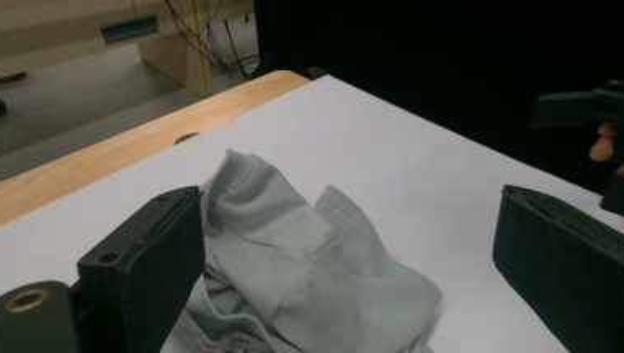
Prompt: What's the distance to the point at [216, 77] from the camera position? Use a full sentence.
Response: The point at [216, 77] appears at a camera distance of 65.1 in.

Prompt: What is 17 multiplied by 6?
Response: 102

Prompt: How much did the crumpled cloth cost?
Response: Can't tell from the photo

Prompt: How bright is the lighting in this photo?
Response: Rather dim

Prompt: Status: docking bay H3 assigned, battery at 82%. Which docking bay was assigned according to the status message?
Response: The assigned docking bay is H3.

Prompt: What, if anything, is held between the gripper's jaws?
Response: The jaws are open and don't appear to be gripping anything.

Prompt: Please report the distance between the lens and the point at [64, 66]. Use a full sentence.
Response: The point at [64, 66] lies at roughly 68.9 in from the camera.

